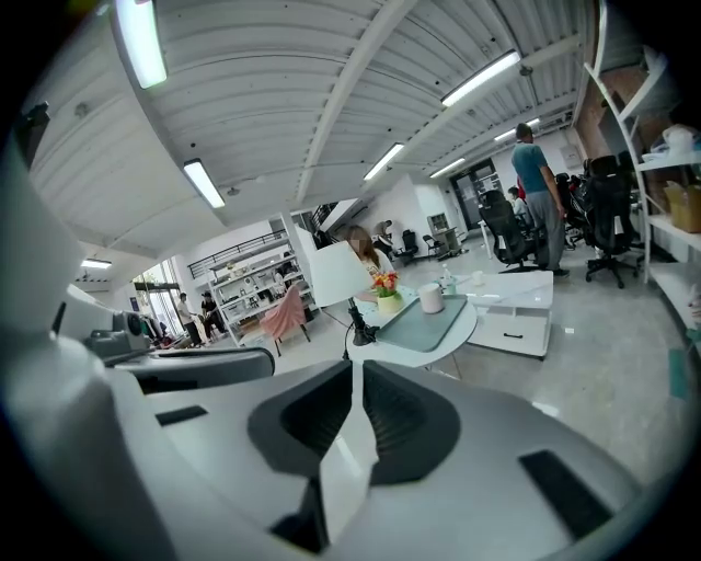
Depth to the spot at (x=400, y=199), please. About 5102 mm
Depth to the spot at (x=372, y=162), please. About 3496 mm
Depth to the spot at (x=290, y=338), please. About 2845 mm
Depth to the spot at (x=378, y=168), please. About 3033 mm
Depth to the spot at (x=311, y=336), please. About 2590 mm
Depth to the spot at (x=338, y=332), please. About 2398 mm
